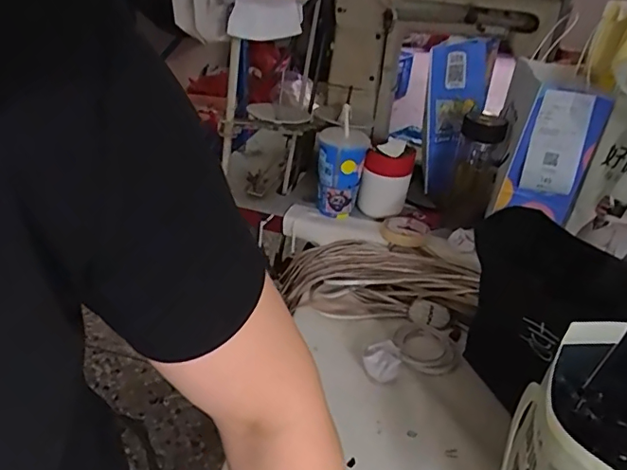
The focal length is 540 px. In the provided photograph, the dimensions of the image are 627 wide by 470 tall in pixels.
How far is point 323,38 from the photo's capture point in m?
1.160

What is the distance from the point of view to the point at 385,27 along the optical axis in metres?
1.114

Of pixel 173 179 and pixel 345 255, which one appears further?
pixel 345 255

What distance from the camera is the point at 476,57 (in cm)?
112.4

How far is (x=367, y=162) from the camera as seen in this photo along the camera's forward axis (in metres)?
1.025

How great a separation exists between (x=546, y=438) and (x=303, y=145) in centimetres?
93.0

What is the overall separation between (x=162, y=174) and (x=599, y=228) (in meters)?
0.812

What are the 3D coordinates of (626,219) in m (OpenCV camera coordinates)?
(0.474, -0.024, 0.816)

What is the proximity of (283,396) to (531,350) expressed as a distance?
44.8cm

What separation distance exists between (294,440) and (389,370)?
0.421 metres

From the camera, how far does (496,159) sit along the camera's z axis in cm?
94.9

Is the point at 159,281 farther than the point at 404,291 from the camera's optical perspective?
No

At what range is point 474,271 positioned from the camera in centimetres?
89.8

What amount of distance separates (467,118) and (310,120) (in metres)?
0.352

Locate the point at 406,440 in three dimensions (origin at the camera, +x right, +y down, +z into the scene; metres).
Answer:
(0.120, 0.264, 0.695)

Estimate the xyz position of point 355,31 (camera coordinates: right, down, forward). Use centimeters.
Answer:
(8.8, -42.2, 111.8)

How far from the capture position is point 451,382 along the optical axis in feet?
2.550

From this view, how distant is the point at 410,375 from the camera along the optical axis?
0.776 meters

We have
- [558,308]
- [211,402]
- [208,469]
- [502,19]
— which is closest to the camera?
[211,402]

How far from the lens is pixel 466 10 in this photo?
110.4cm

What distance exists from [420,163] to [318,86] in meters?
0.290

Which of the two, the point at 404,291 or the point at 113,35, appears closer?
the point at 113,35

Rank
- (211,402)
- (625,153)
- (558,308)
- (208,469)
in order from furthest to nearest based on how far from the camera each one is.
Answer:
(208,469), (625,153), (558,308), (211,402)
